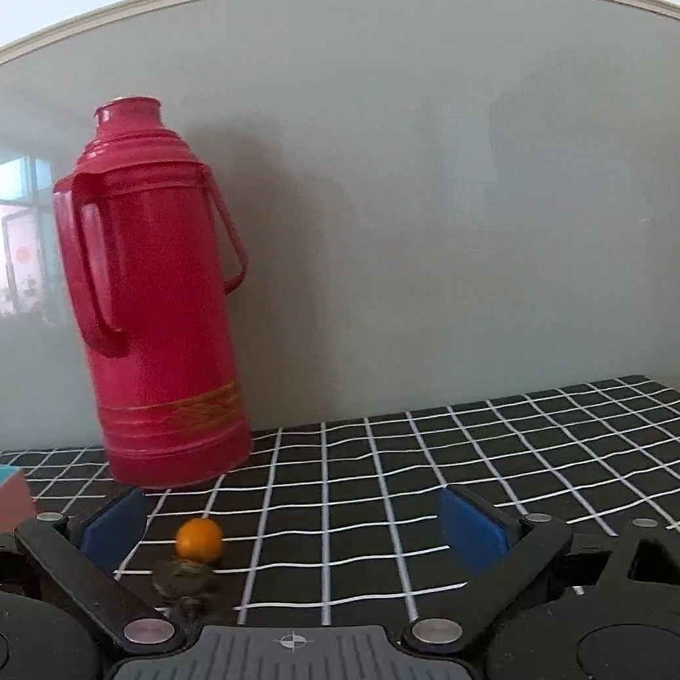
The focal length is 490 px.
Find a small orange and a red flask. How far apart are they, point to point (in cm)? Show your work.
Small orange: at (197, 541), depth ≈ 29.9 cm
Red flask: at (135, 221), depth ≈ 38.6 cm
Offset across the image ≈ 24.5 cm
Depth offset = 38.6 - 29.9 = 8.7 cm
Total distance = √(offset across the image² + depth offset²) = √(24.5² + 8.7²) = 26.0 cm
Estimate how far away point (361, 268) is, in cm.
53.7
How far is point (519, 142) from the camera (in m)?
0.495
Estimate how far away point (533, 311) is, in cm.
53.4
